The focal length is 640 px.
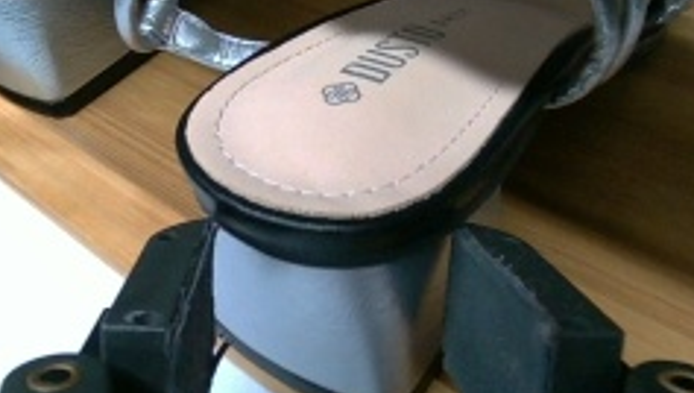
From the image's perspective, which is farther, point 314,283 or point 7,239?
point 7,239

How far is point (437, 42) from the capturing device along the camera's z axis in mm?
152

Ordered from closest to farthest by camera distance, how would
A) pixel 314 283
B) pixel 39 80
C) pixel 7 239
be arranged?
pixel 314 283 < pixel 7 239 < pixel 39 80

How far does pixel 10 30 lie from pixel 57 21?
0.047 ft

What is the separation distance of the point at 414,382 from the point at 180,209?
0.082 meters

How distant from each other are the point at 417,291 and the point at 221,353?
0.062m

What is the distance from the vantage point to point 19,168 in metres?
0.179

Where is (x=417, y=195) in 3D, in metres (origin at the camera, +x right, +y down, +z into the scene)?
(0.010, 0.000, 0.093)

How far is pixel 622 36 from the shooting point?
0.472ft

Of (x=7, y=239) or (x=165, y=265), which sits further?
(x=7, y=239)

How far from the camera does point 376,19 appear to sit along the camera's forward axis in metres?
0.168

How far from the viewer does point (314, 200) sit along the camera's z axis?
0.298 ft

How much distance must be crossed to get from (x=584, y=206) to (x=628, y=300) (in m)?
0.029

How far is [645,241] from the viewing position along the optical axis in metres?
0.163

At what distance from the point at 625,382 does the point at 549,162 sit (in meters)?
0.117

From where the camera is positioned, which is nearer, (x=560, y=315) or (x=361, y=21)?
(x=560, y=315)

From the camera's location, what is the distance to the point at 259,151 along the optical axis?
0.333 feet

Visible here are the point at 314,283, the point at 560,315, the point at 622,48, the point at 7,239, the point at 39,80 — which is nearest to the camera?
the point at 560,315

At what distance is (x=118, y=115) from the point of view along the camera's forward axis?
200 mm

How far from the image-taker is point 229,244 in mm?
101

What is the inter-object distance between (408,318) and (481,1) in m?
0.109

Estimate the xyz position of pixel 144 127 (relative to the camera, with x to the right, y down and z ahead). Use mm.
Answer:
(-64, -22, 196)

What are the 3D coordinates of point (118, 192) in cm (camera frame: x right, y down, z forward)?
(-6.4, -0.1, 17.2)
